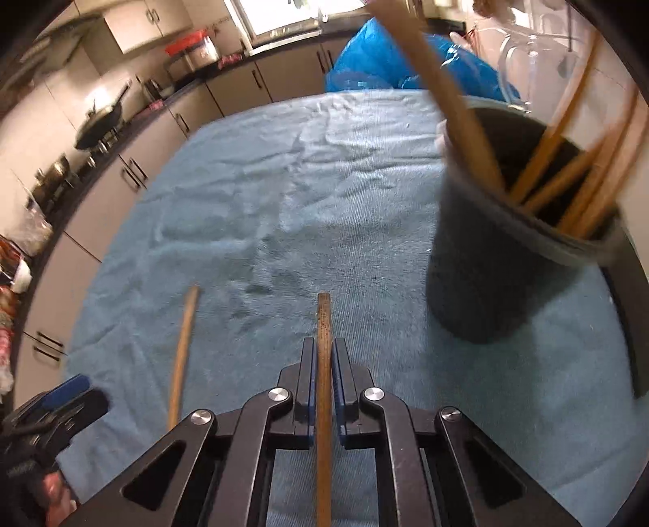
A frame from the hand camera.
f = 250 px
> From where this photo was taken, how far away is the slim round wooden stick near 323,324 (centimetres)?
13.7
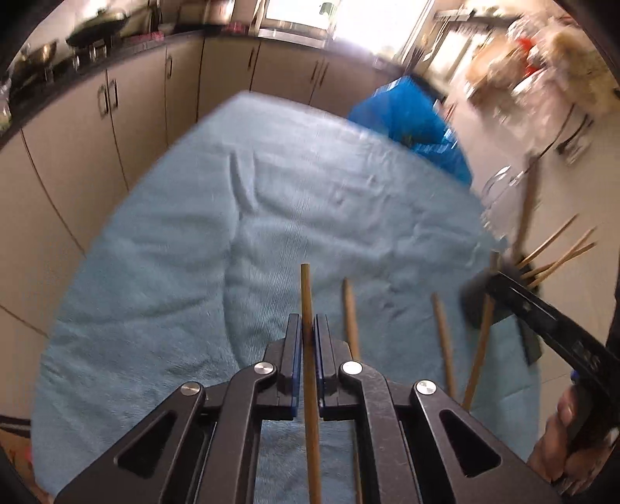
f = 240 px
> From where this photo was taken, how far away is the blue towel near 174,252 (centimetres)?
19.3
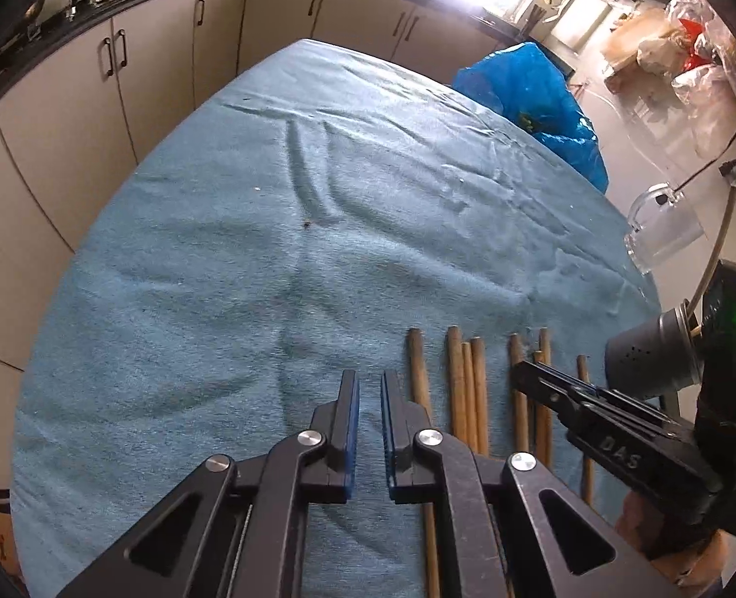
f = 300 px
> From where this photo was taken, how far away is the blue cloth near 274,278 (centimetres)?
15.5
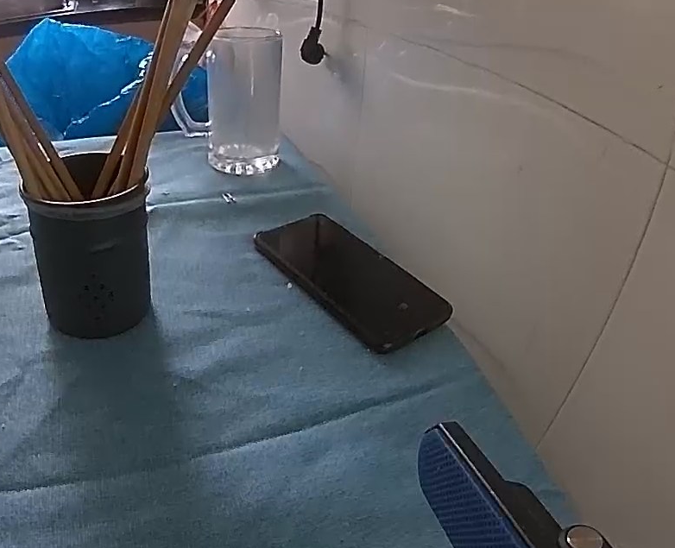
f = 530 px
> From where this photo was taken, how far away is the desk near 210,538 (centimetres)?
22.1
